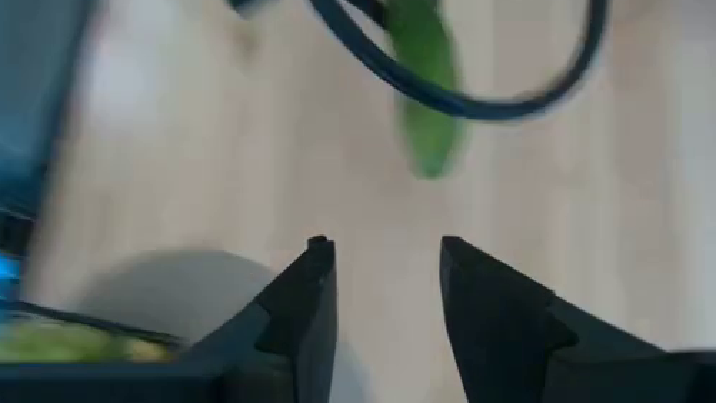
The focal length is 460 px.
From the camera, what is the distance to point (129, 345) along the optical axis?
1.283 ft

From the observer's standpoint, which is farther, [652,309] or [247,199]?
[247,199]

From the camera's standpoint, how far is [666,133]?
0.380 m

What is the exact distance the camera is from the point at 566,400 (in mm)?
61

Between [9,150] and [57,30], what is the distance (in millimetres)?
177

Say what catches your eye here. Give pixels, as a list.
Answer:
- cucumber (432, 137)

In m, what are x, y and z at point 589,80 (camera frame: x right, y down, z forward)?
(0.200, -0.105, 0.405)

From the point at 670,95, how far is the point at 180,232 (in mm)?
457

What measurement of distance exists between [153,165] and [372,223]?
0.250 meters

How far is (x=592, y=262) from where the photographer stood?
0.369 m

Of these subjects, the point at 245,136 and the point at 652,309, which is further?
the point at 245,136

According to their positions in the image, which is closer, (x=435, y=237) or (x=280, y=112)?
(x=435, y=237)

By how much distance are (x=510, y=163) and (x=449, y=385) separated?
189mm

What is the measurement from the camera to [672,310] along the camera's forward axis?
13.75 inches

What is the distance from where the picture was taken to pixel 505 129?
16.18 inches

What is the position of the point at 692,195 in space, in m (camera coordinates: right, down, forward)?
(0.257, -0.005, 0.365)

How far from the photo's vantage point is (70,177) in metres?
0.508

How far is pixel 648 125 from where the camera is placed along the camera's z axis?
0.385 metres
